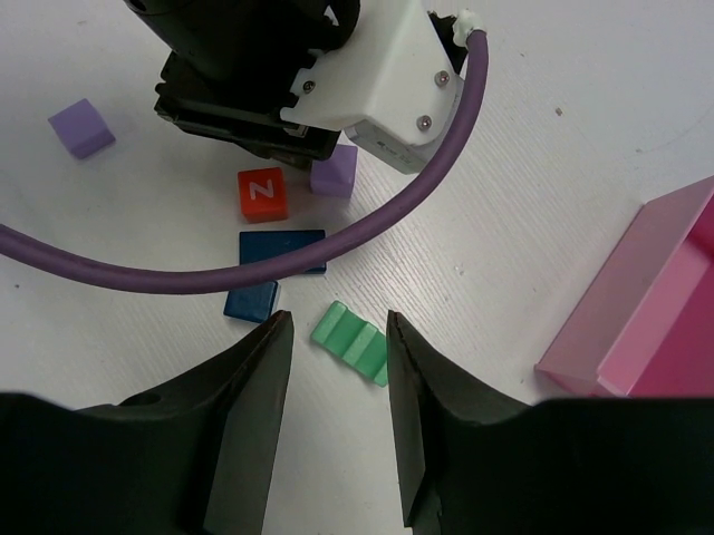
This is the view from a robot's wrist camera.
Which way the blue block at x=269, y=244 moves to reach the lilac block at x=80, y=127, left or right in the image: left.
Toward the lilac block at x=80, y=127, the blue block at x=269, y=244 must move in the image in this vertical direction: up.
